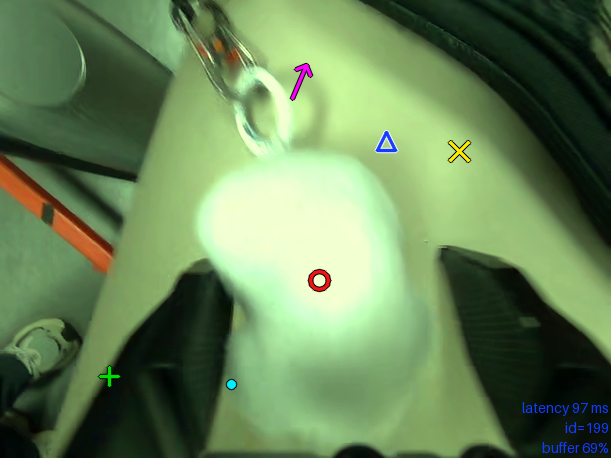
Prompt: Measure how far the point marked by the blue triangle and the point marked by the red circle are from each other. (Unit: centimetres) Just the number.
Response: 5.0

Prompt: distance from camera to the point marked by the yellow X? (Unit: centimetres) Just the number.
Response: 10.2

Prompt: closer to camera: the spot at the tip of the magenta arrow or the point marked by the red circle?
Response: point marked by the red circle

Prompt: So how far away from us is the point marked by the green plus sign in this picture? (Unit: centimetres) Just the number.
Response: 6.3

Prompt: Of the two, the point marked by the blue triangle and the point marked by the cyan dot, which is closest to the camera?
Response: point marked by the cyan dot

